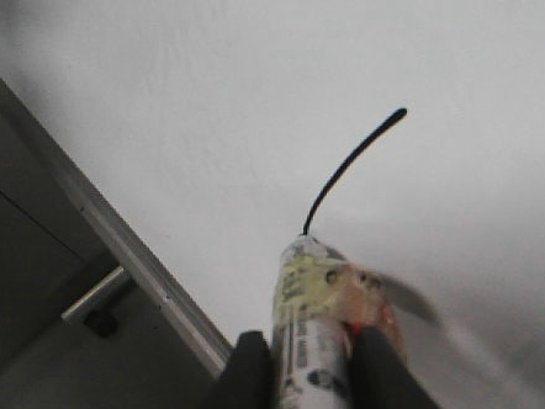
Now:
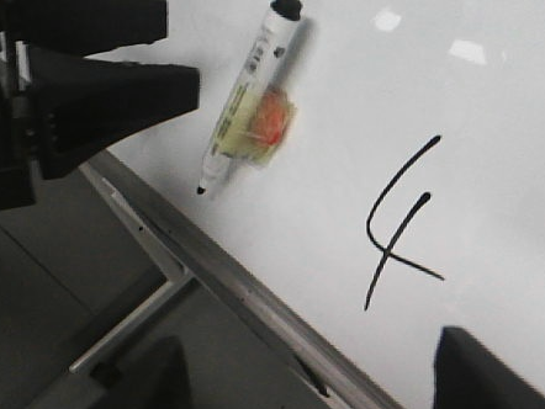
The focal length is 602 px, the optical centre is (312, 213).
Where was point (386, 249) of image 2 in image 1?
hidden
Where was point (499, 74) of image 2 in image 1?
[505, 2]
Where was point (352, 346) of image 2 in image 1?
hidden
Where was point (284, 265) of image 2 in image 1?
[207, 267]
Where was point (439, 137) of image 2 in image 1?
[408, 103]
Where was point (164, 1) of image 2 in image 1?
moved
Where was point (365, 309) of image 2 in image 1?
hidden
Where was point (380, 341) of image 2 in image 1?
hidden
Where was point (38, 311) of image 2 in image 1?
[21, 259]
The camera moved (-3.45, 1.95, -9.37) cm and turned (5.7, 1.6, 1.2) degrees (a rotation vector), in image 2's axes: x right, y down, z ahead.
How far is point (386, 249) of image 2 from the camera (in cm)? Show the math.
Same point in image 1: hidden, so can't triangulate
Depth by eye ≈ 29.2 cm
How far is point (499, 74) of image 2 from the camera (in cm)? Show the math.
Same point in image 1: (505, 2)
Lens distortion: small
Without the rotation = (505, 2) rotated by (-5.7, -1.6, -1.2) degrees = (478, 65)
Disparity in x = 478 - 499 = -21 px
Pixels from centre = 478 - 312 = 166 px
Depth = (focal length * move right - pixels from centre * move ahead) / disparity = (602 * (-3.45) - 166 * (-9.37)) / (-21) = (-2076.9 - (-1555.42)) / (-21) = -521.48 / (-21) = 24.8 cm
